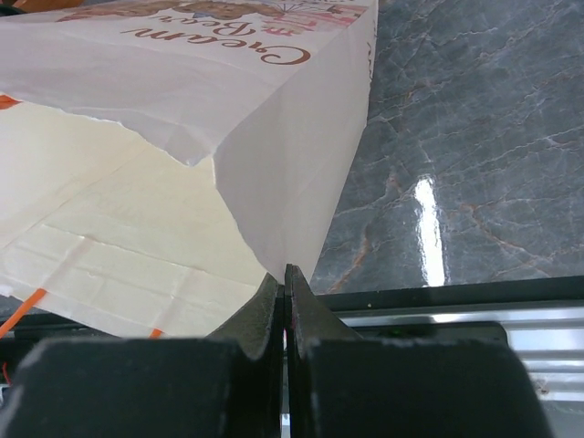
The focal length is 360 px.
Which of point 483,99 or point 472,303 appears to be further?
point 472,303

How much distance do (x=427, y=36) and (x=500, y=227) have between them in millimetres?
188

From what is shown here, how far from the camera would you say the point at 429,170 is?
33.9 cm

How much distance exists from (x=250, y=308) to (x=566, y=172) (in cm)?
33.4

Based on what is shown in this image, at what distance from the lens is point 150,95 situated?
0.08 m

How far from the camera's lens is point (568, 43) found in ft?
0.96

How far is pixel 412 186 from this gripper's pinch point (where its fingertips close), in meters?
0.24

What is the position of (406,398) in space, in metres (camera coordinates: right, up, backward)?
(0.010, -0.015, -0.030)

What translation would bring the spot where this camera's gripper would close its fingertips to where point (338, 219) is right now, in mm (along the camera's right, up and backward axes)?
(52, 21, -222)

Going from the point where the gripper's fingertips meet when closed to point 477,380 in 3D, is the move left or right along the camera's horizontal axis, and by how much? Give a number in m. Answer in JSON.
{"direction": "right", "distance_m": 0.018}

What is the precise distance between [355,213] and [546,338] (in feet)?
0.69

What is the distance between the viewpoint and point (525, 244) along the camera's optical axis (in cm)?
32.4

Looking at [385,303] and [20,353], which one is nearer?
[385,303]

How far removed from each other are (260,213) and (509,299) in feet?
1.11

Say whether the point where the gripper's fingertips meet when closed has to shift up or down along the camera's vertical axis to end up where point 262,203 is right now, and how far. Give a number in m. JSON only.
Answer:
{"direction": "up", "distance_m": 0.025}

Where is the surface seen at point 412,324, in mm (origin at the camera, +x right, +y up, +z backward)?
(122, -104, -353)

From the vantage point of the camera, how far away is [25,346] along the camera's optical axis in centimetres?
52.9

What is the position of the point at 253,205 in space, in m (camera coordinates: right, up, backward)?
(-0.009, 0.003, -0.084)

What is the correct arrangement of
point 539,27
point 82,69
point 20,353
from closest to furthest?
point 82,69
point 539,27
point 20,353

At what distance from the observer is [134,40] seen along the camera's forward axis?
0.11m

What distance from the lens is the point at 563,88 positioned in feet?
0.98

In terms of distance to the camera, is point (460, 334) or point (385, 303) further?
point (385, 303)

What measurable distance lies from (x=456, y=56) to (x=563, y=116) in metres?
0.10

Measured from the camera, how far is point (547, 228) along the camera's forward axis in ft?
1.04

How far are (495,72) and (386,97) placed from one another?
0.10 metres

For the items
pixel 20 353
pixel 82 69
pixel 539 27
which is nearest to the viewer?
pixel 82 69

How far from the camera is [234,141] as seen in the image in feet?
0.24
